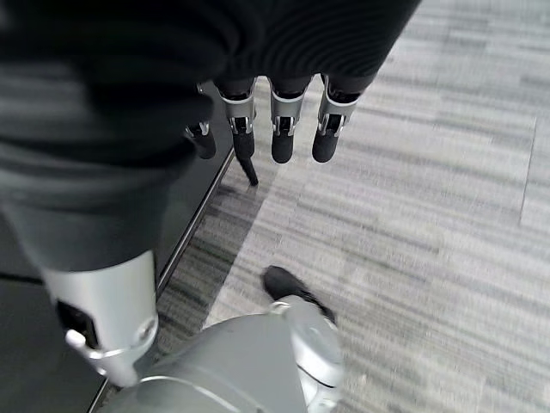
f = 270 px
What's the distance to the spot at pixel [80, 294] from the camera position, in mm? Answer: Roughly 70 mm from the viewpoint.
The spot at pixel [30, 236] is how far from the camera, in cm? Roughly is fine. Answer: 6 cm or so.
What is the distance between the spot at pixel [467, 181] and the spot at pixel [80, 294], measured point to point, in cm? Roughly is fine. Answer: Roughly 75 cm in a straight line.
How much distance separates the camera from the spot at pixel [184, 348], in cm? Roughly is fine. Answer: It's 15 cm away.
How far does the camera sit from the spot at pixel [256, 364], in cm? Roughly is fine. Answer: I'd say 16 cm.
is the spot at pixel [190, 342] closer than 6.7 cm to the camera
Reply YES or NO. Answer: NO
